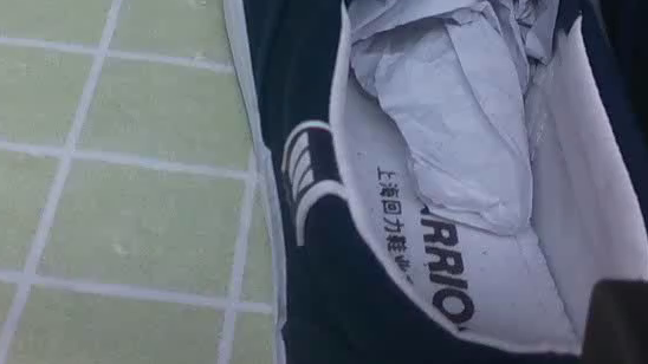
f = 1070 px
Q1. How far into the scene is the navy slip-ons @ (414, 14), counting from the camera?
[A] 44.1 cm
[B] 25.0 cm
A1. [B] 25.0 cm

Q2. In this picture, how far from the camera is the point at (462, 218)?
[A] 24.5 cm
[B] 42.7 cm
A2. [A] 24.5 cm

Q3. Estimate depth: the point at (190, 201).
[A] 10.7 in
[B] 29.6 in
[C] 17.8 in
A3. [A] 10.7 in

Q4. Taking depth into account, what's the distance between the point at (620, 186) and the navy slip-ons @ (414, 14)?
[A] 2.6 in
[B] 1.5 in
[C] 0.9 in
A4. [A] 2.6 in

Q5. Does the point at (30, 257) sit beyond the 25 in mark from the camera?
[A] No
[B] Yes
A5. [A] No

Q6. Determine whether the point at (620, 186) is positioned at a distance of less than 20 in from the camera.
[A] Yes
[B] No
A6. [A] Yes

